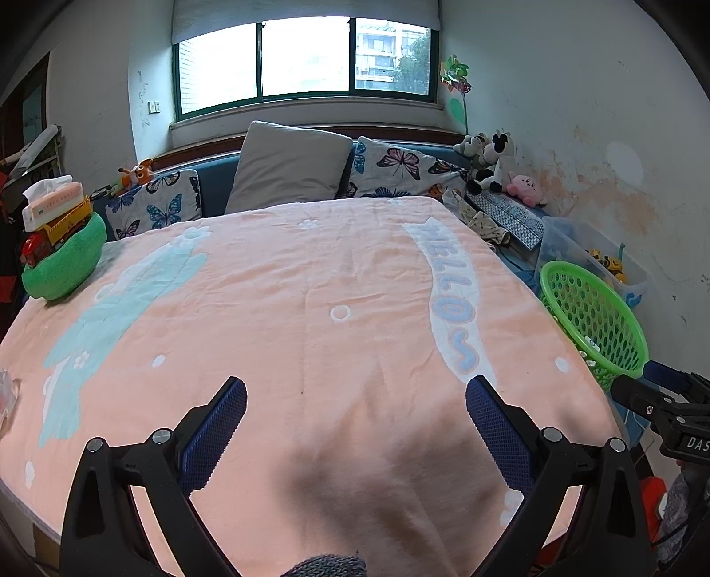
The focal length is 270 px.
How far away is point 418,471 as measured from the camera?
0.180m

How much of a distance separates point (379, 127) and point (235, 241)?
1.362 metres

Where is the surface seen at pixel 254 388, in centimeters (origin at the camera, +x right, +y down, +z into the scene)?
(-9.5, 8.2, 24.0)

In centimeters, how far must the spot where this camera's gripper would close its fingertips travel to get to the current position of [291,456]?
11.7

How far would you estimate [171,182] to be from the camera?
3.285 feet

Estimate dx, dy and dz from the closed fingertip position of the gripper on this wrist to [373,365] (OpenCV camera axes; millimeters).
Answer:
(20, 28, 133)

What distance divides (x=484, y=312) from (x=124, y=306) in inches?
21.26

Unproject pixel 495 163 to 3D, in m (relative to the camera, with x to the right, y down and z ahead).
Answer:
(0.725, -0.713, 1.139)

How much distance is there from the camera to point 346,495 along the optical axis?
0.165 m

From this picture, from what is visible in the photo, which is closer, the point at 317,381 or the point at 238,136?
the point at 317,381

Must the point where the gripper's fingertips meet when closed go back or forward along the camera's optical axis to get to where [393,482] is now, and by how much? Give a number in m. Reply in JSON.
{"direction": "forward", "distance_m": 0.043}

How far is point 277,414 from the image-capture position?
22.0 cm

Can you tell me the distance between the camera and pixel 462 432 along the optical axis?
20.6 cm

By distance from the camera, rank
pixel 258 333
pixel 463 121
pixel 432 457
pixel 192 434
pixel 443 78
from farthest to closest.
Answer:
pixel 463 121 > pixel 443 78 > pixel 258 333 > pixel 432 457 > pixel 192 434

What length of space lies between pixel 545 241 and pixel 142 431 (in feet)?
3.780

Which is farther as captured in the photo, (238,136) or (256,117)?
(256,117)

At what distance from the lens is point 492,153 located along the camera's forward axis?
1115 mm

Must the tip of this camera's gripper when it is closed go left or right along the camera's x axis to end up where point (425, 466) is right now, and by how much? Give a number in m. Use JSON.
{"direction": "right", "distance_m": 0.057}

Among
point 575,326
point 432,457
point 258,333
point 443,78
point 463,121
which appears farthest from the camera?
point 463,121

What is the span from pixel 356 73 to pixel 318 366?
218.9 cm

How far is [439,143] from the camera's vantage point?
146.7 centimetres

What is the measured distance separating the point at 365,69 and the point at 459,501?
2342 millimetres

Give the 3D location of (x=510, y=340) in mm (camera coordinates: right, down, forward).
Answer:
(187, 46, 286)

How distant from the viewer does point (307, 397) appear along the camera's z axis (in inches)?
9.25

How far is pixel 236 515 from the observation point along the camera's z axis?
14.5 centimetres

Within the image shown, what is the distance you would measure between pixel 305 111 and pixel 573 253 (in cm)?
179.6

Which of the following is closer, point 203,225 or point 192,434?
point 192,434
